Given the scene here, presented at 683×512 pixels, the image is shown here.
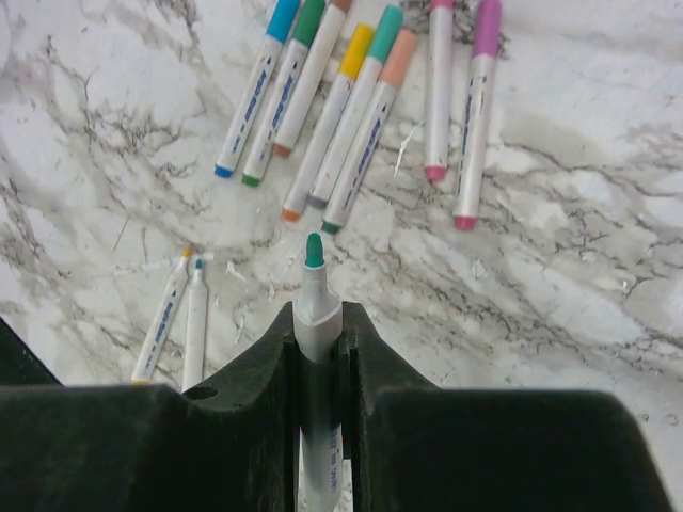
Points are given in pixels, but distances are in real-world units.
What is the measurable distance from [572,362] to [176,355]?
0.840 ft

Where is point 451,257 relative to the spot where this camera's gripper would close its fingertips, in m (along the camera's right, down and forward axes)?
(0.069, -0.018, 0.091)

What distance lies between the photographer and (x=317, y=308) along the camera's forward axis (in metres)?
0.108

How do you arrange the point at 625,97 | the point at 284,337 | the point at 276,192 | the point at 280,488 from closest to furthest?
the point at 280,488, the point at 284,337, the point at 625,97, the point at 276,192

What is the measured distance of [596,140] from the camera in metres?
0.216

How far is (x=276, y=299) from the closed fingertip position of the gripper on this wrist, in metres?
0.132

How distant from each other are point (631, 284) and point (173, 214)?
28.4 centimetres

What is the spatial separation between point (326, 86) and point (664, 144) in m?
0.185

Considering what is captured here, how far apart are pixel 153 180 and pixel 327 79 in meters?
0.145

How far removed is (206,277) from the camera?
29.1 cm

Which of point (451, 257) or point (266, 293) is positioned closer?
point (451, 257)

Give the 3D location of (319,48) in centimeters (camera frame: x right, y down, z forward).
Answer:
(-1.4, -12.5, 24.9)

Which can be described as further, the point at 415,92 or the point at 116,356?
the point at 116,356

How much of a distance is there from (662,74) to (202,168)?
0.269m

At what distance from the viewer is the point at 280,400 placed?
0.253 feet

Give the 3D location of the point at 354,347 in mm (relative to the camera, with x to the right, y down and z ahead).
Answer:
(3, 21, 100)

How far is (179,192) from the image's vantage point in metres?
0.294

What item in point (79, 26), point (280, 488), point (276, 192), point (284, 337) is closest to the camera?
point (280, 488)

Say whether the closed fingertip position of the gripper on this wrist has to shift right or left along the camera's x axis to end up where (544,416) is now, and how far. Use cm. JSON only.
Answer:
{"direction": "right", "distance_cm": 2.3}

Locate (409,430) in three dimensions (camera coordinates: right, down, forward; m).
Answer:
(0.005, 0.014, 0.034)

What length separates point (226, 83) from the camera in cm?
27.9

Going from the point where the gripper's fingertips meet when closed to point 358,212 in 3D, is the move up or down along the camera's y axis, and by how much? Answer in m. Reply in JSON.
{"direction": "up", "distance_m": 0.046}

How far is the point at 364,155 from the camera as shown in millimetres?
245

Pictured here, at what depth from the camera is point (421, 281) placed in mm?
246

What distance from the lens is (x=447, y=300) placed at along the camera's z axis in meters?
0.242

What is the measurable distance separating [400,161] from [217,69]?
142 millimetres

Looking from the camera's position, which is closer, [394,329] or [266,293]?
[394,329]
